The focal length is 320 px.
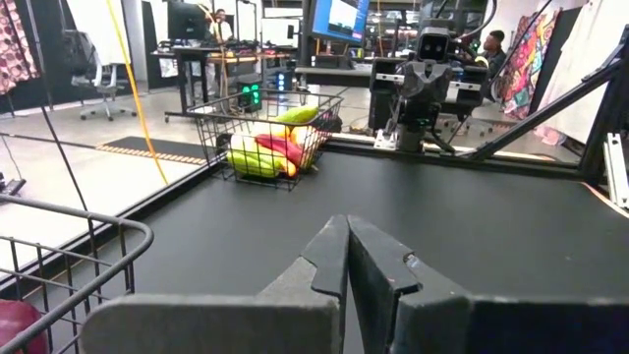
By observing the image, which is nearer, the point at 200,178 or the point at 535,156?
the point at 200,178

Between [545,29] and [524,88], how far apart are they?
931mm

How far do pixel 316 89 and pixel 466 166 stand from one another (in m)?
0.917

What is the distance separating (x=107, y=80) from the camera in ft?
14.709

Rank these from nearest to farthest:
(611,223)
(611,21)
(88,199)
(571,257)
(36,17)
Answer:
(571,257)
(611,223)
(88,199)
(611,21)
(36,17)

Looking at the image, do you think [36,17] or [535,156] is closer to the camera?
[535,156]

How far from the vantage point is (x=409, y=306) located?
0.054m

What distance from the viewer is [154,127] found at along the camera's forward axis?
4.076 m

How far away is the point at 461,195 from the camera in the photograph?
55.9 centimetres

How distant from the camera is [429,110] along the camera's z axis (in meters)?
0.671

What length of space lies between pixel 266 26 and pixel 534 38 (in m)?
4.516

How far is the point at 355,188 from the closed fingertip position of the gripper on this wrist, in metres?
0.462

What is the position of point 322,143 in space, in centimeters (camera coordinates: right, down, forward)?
(1.4, -8.8, 75.6)

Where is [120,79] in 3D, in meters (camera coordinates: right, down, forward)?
(-2.902, -1.491, 4.662)

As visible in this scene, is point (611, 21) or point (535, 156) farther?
point (611, 21)

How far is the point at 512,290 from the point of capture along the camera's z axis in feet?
1.110

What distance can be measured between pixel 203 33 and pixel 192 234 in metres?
4.434

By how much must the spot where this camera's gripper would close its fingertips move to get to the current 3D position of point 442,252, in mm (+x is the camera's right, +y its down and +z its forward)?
(148, 71, 290)

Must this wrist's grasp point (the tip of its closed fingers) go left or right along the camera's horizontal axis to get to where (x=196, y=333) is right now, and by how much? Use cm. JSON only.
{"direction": "left", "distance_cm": 2.4}

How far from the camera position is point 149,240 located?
7.32 inches

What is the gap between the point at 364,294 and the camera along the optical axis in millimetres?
84

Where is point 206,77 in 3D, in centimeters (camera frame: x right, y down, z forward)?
(-165.1, -154.3, 475.9)

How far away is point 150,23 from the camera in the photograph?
4999 mm

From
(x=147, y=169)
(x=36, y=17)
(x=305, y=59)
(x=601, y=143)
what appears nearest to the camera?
(x=601, y=143)

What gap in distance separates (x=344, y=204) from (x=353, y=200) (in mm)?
21

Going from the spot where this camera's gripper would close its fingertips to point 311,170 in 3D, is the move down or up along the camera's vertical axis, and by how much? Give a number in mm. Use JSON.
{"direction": "up", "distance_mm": 38}

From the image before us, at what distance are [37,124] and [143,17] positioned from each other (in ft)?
7.262
